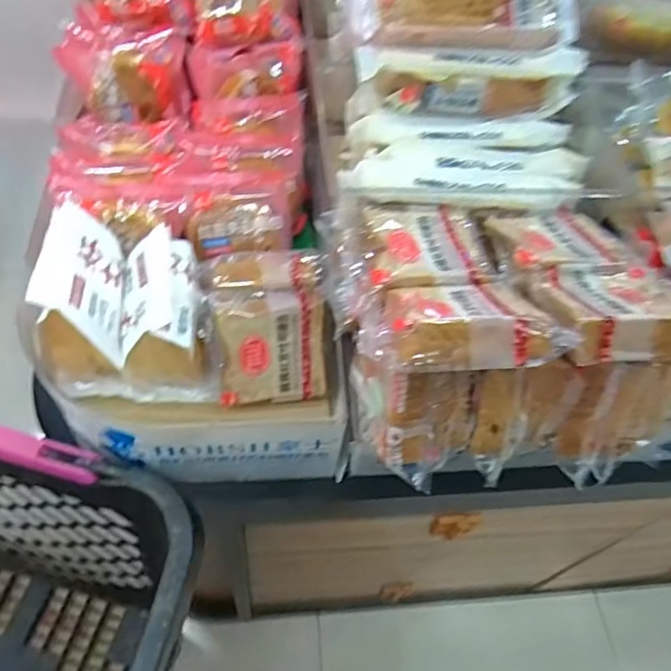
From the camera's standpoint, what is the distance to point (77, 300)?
1.591ft

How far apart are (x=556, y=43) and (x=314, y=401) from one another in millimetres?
471

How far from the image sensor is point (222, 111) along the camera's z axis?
0.658 metres

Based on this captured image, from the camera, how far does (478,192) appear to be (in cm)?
57.7

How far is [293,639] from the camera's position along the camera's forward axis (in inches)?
46.37

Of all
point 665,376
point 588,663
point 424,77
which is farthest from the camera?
point 588,663

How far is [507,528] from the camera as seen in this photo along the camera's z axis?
1.109 meters

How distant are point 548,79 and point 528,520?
782 mm

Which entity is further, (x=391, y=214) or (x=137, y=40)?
(x=137, y=40)

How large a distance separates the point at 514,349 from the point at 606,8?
0.471 metres

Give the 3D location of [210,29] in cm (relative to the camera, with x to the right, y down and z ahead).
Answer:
(-14.7, -36.0, 68.7)

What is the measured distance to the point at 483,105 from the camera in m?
0.647

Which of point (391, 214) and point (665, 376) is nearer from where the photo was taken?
point (665, 376)

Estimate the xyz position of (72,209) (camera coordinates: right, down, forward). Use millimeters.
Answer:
(-234, -112, 522)

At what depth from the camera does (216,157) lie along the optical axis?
0.634 m

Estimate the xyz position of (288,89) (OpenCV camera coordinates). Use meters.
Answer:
(-0.056, -0.290, 0.691)

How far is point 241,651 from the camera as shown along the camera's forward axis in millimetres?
1147

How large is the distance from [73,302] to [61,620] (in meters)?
0.611

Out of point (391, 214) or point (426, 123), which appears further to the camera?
point (426, 123)

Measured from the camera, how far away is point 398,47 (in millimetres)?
614

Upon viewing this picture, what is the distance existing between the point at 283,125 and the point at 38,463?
441 millimetres

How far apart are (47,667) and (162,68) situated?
81.7cm

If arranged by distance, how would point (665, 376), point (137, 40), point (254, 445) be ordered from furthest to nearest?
1. point (137, 40)
2. point (254, 445)
3. point (665, 376)
